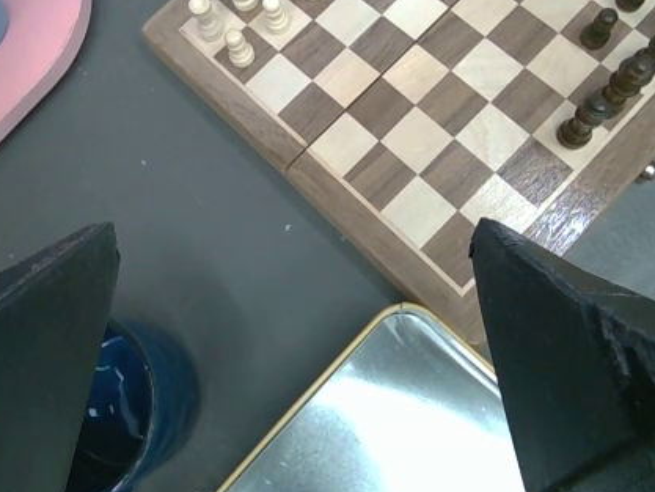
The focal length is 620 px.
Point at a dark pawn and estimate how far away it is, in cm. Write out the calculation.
Position in the image: (596, 33)
Edges: (584, 47), (616, 12)
Apparent size = sqrt((616 - 584)**2 + (47 - 12)**2) = 47 px
Physical size ~ 2.7 cm
Depth = focal length * physical size / apparent size = 620 * 2.7 / 47 = 35.6 cm
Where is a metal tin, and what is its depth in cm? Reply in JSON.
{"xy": [396, 445], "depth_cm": 32.8}
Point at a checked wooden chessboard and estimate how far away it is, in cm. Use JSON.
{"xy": [413, 95], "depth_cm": 36.4}
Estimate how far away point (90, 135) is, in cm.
41.5
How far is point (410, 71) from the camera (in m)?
0.369
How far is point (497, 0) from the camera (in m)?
0.376
